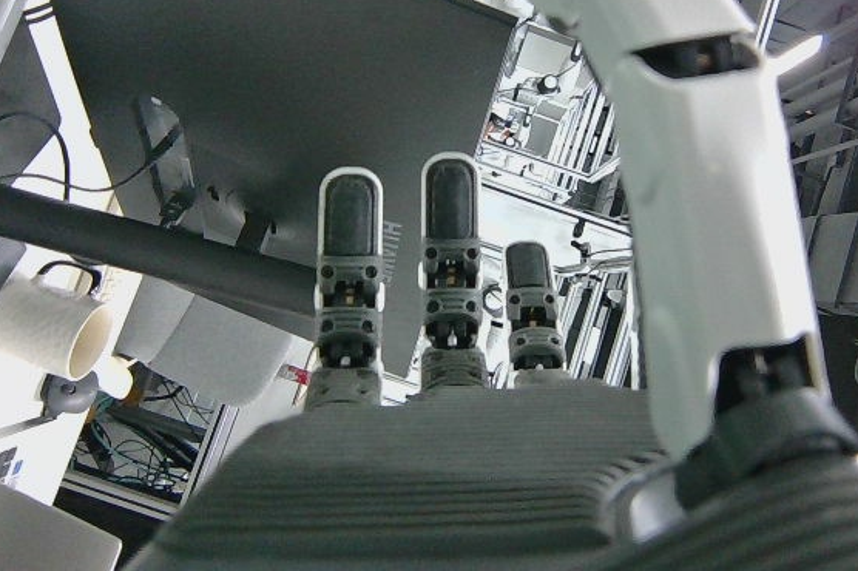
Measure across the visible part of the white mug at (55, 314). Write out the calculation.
Actual size: about 12.0 cm
Endpoints: (2, 290), (109, 338)
Size in the image = sqrt((109 - 2)^2 + (338 - 290)^2) = 117 px
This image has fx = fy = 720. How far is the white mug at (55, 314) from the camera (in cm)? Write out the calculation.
Depth = focal length * actual size / size in the image = 720 * 12.0 / 117 = 73.8 cm
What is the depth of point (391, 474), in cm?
9.4
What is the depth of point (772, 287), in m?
0.080
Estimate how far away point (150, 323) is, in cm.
153.2
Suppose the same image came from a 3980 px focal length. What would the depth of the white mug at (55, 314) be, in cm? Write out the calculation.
Depth = focal length * actual size / size in the image = 3980 * 12.0 / 117 = 408.2 cm
